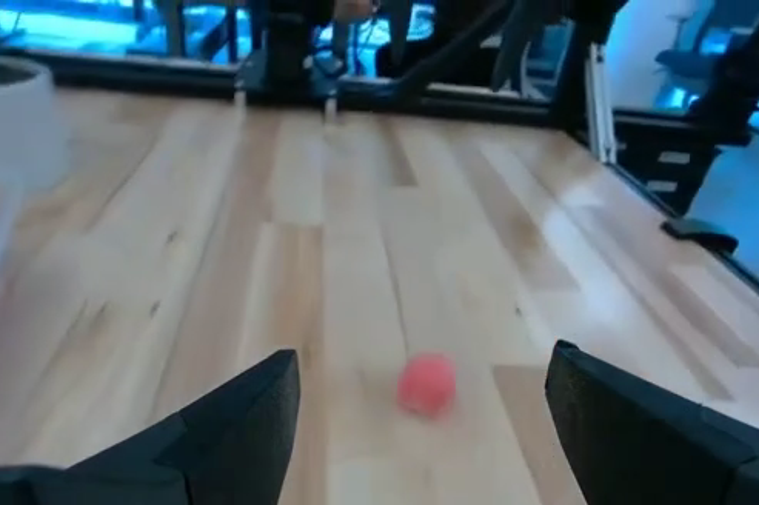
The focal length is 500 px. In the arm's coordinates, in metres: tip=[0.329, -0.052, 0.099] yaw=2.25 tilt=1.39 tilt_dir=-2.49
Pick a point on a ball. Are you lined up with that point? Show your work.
Ball: at (427, 382)
Spot straight below the gripper: below the picture
Offset right in the picture ≈ 0.024 m
Offset up in the picture ≈ 0.092 m
Picture right, in the arm's axes = (cos(yaw), sin(yaw)) = (cos(2.25), sin(2.25)) = (-0.628, 0.778)
Picture up, in the arm's axes = (-sin(yaw), cos(yaw)) = (-0.778, -0.628)
Move = offset right × picture right + offset up × picture up = 0.024 × (-0.628, 0.778) + 0.092 × (-0.778, -0.628) = (-0.087, -0.039) m
Goal = tip + move = (0.329, -0.052) + (-0.087, -0.039) = (0.242, -0.091) m
Distance to move = √((-0.087)² + (-0.039)²) = 0.095 m
Lined up (within 0.02 m)? 0.095 ≥ 0.02, so no
